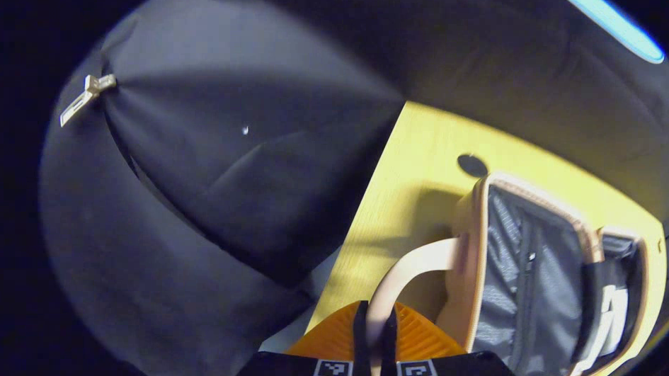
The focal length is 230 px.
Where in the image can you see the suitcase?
[534, 280]

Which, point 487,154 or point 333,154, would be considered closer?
point 487,154

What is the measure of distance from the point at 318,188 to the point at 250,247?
189 millimetres

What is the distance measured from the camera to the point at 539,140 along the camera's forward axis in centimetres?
31.7

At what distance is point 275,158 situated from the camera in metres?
0.39

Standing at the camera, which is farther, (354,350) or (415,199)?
(415,199)

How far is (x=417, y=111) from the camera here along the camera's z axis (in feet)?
1.32

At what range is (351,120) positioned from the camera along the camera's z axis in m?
0.42

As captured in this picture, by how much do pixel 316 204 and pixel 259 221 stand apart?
12.4 centimetres

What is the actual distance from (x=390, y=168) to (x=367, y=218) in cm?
9.5

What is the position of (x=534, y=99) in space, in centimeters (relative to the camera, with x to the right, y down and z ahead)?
(31.4, -17.8, 24.0)

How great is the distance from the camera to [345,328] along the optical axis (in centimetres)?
9.6

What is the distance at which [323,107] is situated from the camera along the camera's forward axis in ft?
1.25

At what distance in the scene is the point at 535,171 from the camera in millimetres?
300

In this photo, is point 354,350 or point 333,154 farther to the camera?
point 333,154

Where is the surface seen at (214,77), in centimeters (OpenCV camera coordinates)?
(-17.3, -16.9, 24.7)

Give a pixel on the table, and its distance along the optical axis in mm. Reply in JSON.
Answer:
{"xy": [413, 151], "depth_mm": 338}

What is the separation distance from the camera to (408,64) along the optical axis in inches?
12.71

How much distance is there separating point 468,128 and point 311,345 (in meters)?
0.45
